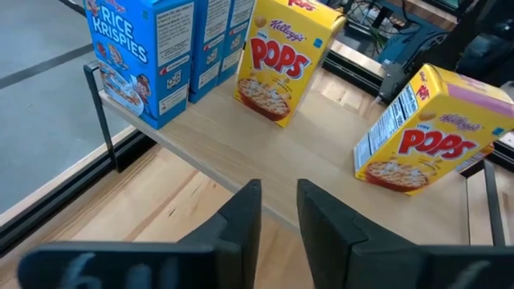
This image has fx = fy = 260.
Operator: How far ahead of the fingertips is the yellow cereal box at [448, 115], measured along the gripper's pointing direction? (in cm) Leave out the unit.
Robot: 10.8
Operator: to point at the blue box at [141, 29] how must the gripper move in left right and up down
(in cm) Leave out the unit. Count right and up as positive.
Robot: (-9.2, 7.1)
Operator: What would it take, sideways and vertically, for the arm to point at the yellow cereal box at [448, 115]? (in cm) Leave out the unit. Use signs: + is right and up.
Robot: (14.3, 0.8)
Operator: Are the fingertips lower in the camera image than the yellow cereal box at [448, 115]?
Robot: yes
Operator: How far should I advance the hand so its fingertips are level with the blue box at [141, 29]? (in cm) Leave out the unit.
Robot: 10.0
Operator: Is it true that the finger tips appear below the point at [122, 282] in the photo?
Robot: no
